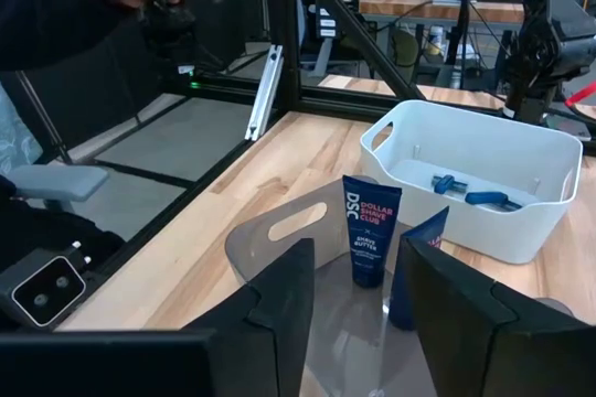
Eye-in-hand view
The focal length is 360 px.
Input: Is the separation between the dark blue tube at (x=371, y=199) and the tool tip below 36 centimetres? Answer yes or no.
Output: yes
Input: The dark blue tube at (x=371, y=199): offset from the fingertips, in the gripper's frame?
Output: right: 1.9 centimetres, then down: 3.9 centimetres, then forward: 15.1 centimetres
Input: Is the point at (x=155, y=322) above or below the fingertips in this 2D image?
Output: below
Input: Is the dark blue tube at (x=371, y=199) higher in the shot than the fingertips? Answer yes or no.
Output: yes
